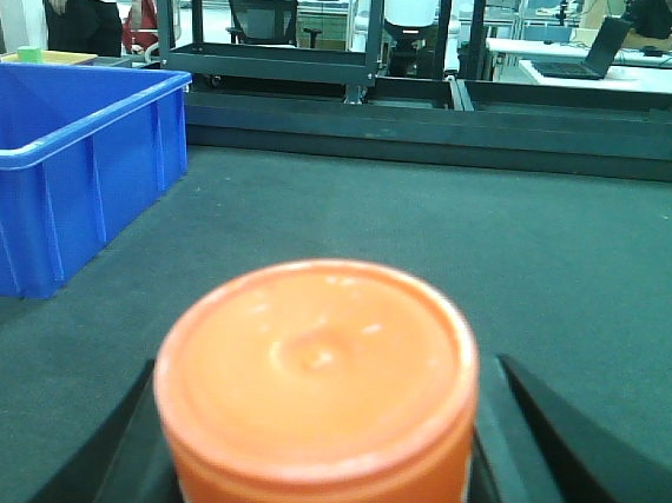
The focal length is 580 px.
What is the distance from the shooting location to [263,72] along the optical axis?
1.749 metres

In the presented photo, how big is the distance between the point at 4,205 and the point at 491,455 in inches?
23.79

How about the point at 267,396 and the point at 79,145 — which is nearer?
the point at 267,396

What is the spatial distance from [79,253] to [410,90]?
50.54 inches

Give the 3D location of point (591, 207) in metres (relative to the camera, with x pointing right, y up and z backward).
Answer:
(0.402, 0.069, -0.935)

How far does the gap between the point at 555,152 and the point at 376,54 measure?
781mm

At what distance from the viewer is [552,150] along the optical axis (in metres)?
1.058

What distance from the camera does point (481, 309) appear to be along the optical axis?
66.1cm

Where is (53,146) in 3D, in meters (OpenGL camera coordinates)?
(-0.290, 0.108, -0.593)

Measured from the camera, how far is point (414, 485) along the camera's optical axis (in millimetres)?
75

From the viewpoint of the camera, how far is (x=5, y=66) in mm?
897

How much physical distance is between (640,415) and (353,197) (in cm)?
53.6

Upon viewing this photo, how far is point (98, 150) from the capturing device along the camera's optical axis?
2.275 ft

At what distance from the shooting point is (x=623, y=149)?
1038mm

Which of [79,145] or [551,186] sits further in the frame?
[551,186]

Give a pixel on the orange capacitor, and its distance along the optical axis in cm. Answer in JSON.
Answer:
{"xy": [310, 435], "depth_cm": 7.6}

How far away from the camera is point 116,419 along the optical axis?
9.5 cm
